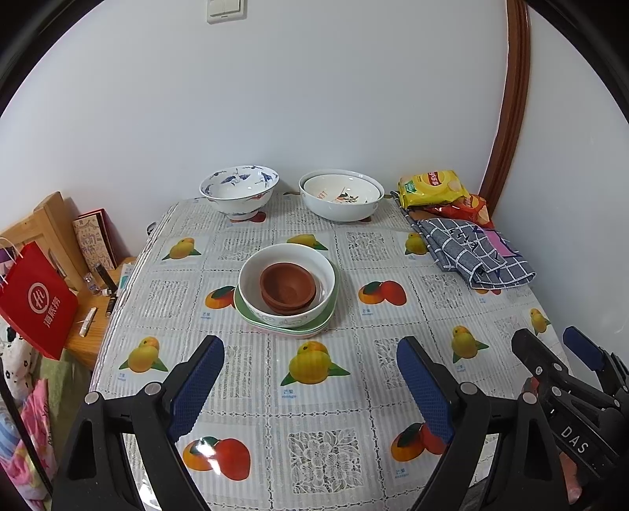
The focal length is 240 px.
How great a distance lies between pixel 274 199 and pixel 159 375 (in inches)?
18.78

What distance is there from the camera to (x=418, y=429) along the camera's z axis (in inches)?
9.10

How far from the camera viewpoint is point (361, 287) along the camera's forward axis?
1.286ft

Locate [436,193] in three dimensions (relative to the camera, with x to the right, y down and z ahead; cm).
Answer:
(30.9, -19.6, 51.7)

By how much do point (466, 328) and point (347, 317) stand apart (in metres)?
0.208

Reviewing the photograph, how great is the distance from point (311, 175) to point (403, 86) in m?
0.349

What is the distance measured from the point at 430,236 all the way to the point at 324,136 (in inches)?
13.75

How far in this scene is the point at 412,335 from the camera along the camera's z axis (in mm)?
328

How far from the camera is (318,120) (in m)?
0.503

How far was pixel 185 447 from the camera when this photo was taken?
0.200m

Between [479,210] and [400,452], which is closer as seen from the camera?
[400,452]

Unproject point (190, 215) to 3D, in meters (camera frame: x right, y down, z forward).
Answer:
(-0.297, -0.143, 0.533)

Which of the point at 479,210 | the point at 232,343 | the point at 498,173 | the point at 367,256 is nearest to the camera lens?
the point at 232,343

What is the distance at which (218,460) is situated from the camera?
0.197 metres

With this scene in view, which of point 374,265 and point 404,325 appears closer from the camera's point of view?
point 404,325

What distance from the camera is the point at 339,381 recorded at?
28.1 centimetres

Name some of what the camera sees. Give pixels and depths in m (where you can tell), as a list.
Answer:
- blue-patterned bowl (240, 191): 0.563 m
- large white bowl (339, 203)
- fruit-print tablecloth (315, 413): 0.250 m
- red paper bag (38, 305)

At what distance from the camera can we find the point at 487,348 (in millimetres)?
305
